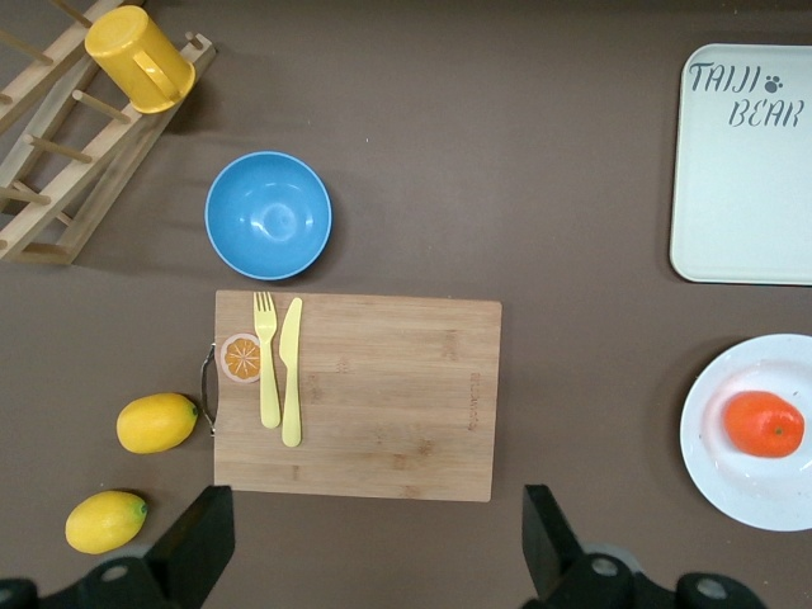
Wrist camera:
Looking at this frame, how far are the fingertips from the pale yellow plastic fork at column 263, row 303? The fingertips are 431mm from the pale yellow plastic fork at column 263, row 303.
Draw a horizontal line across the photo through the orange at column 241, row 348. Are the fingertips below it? Yes.
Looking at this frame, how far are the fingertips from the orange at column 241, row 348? The fingertips are 441mm from the orange at column 241, row 348.
